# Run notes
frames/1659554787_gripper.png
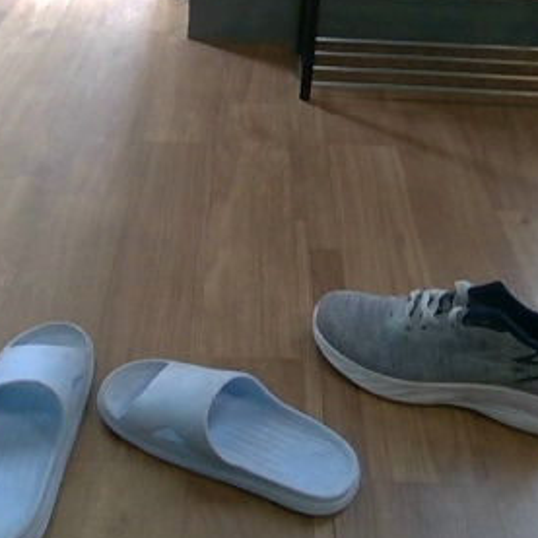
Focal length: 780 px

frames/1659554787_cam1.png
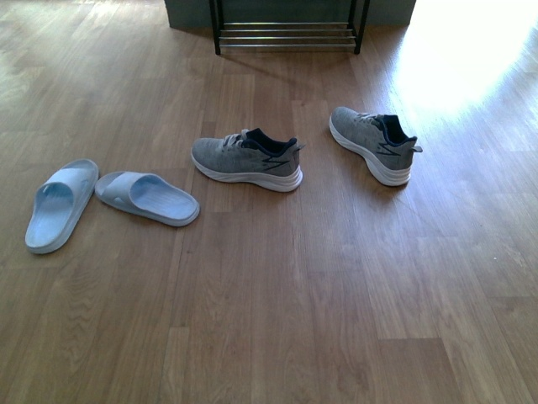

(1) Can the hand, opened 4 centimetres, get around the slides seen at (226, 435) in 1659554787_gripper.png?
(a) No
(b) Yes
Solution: a
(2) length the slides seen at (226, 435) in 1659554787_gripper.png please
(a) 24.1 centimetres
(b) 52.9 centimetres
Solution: a
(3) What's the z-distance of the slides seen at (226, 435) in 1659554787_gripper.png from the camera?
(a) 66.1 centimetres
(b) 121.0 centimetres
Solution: a
